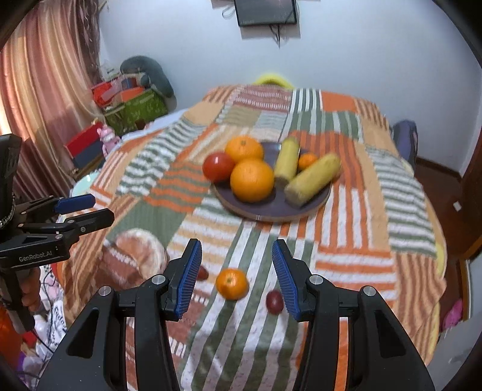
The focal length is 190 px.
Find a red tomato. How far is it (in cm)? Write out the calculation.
Position in the image: (218, 167)
Edge pixels: (207, 156), (229, 178)
Size in the image = √((229 − 207)² + (178 − 156)²) = 31 px
Physical size ≈ 4.7 cm
Depth = focal length × physical size ÷ size in the image = 190 × 4.7 ÷ 31 = 28.8 cm
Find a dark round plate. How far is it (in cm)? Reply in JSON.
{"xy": [271, 210], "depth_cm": 25.8}
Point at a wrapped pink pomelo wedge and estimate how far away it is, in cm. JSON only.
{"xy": [137, 256], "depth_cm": 21.6}
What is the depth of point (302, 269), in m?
0.085
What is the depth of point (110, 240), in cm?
24.1
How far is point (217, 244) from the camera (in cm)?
23.5
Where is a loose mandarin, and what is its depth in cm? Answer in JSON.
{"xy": [232, 283], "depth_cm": 17.4}
